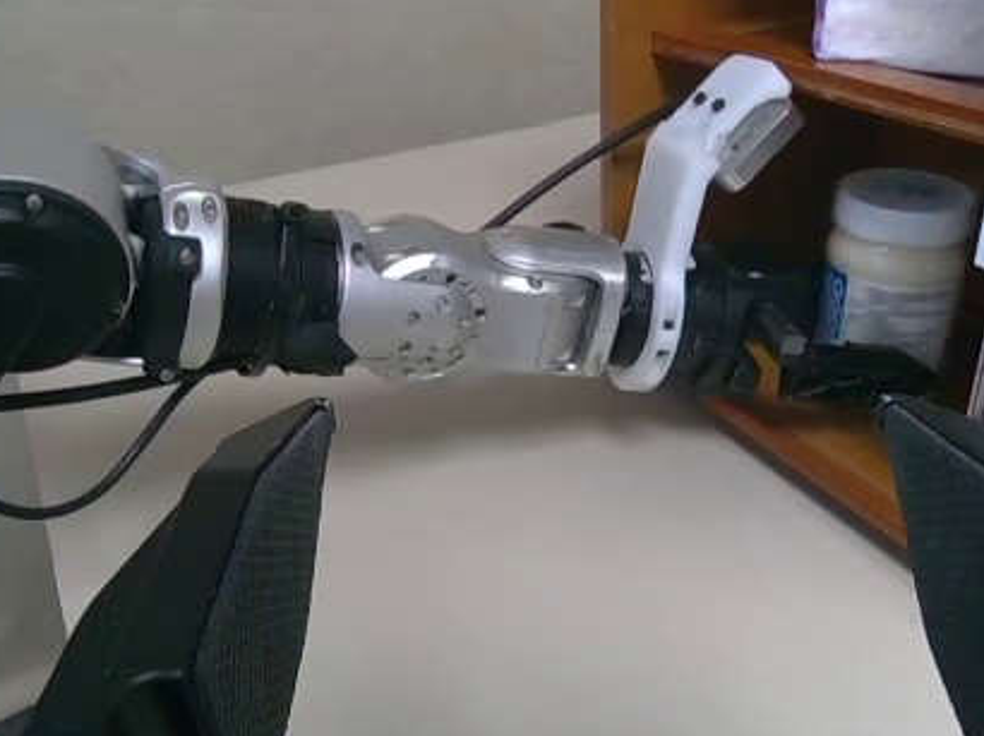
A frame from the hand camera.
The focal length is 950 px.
**Question:** The white bottle — how wide is it in reality?
(A) 87 mm
(B) 48 mm
(C) 27 mm
**Answer:** B

**Question:** Estimate the distance from the camera to the white bottle.
(A) 222 mm
(B) 334 mm
**Answer:** B

